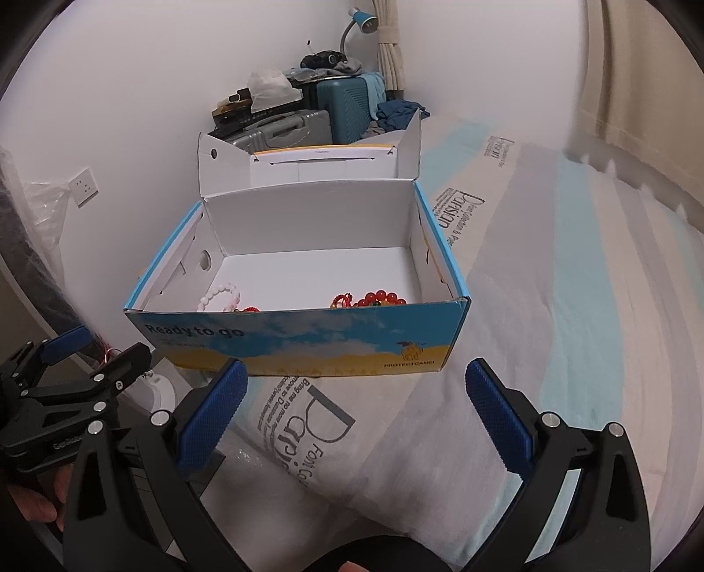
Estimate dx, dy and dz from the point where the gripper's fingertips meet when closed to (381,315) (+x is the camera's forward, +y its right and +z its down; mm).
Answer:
(79, 16, -15)

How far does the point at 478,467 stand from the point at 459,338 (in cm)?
15.7

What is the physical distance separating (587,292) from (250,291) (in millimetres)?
561

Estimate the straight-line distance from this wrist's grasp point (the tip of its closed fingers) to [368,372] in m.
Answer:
0.159

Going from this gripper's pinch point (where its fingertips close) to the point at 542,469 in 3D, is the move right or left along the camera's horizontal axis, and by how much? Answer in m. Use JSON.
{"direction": "right", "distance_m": 0.044}

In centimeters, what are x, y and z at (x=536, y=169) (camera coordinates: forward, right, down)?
(73.6, 61.7, -40.9)

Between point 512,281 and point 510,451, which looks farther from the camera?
point 512,281

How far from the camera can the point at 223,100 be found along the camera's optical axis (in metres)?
0.734

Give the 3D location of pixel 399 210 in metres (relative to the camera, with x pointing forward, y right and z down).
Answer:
(0.393, 0.060, -0.114)

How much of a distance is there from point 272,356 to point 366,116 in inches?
43.95

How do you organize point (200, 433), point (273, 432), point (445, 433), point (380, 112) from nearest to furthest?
point (200, 433), point (445, 433), point (273, 432), point (380, 112)

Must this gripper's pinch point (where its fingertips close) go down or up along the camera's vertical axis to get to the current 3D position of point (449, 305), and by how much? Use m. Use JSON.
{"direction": "up", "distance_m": 0.022}

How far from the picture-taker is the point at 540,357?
27.8 cm

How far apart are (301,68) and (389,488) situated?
1294mm

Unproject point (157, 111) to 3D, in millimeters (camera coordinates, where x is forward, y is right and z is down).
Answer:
(559, -664, -577)

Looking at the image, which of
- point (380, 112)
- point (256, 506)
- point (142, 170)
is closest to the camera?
point (256, 506)

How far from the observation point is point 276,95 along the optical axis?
0.728 metres

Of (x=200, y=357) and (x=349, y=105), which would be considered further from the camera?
(x=349, y=105)

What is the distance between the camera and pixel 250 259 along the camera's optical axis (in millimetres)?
435

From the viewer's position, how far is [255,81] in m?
0.668

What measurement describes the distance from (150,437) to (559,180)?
41.41 inches

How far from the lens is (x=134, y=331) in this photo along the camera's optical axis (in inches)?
30.66

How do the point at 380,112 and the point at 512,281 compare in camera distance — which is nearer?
the point at 512,281

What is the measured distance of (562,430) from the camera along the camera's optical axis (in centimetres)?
5.5

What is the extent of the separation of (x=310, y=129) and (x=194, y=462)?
0.996 metres

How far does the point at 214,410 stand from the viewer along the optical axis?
76 millimetres

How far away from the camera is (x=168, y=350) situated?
256 millimetres
